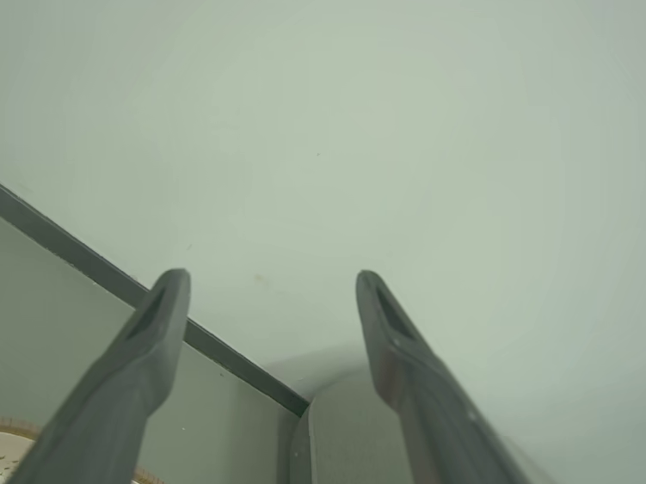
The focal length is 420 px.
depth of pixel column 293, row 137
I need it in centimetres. 55.1 centimetres
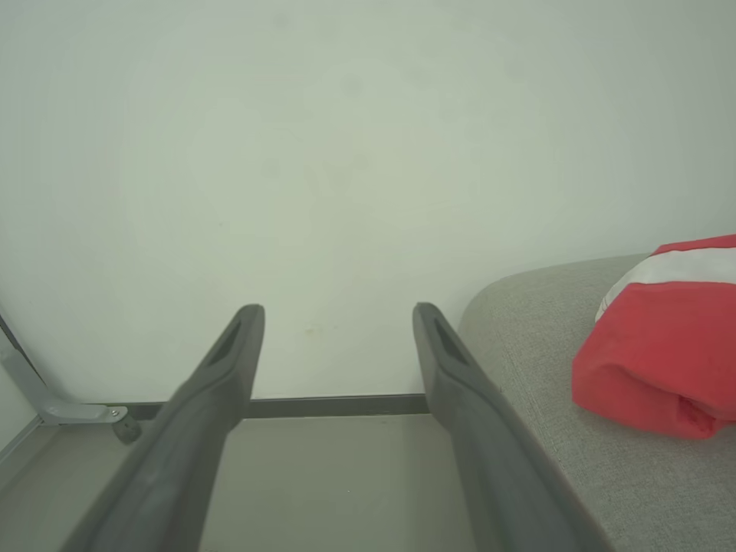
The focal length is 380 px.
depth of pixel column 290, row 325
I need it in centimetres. 65.2 centimetres
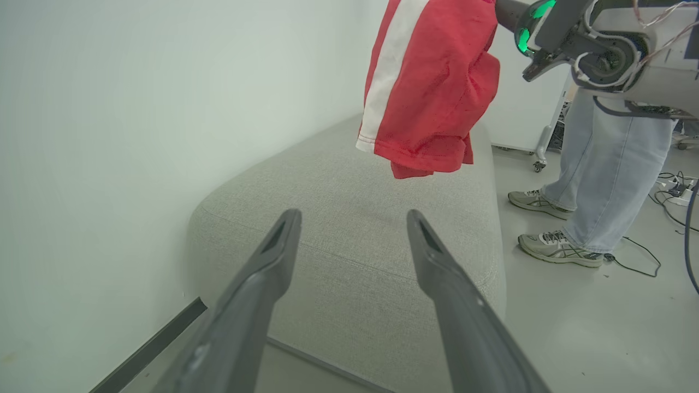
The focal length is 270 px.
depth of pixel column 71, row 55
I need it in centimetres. 30.4 centimetres
